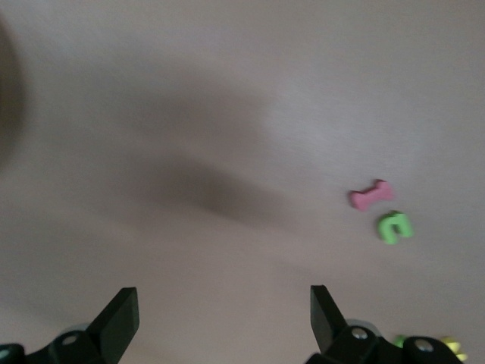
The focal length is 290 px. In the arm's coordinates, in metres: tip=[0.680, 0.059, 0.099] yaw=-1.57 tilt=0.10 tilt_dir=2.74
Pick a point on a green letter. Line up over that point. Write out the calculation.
Green letter: at (394, 227)
Going straight down, the gripper lands at: (235, 225)
Offset right in the image ≈ 0.142 m
Offset up in the image ≈ -0.003 m
Image right, in the arm's axes = (cos(yaw), sin(yaw)) = (cos(-1.57), sin(-1.57)) = (0.001, -1.000)
Image up, in the arm's axes = (-sin(yaw), cos(yaw)) = (1.000, 0.001)
Move = offset right × image right + offset up × image up = 0.142 × (0.001, -1.000) + (-0.003) × (1.000, 0.001) = (-0.003, -0.142) m
Target = tip + move = (0.680, 0.059) + (-0.003, -0.142) = (0.677, -0.083) m
Distance to move = √((-0.003)² + (-0.142)²) = 0.142 m
Lined up already (within 0.02 m)? 0.142 ≥ 0.02, so no
